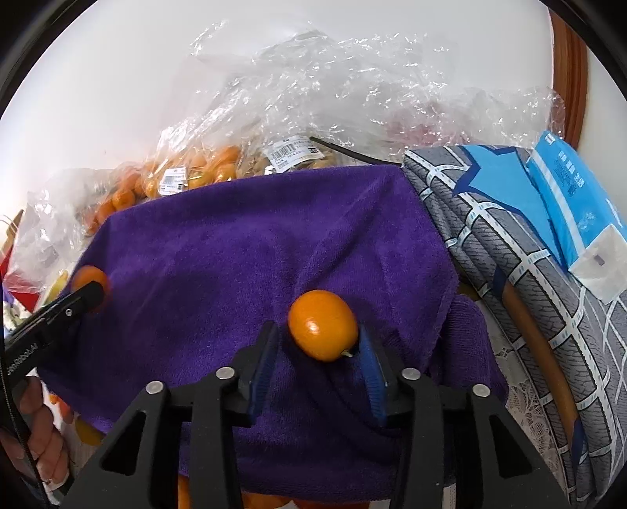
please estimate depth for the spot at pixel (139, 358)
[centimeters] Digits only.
12.9
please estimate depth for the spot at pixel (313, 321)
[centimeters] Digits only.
10.9
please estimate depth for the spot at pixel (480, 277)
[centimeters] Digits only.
12.8
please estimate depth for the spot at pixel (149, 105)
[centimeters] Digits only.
25.4
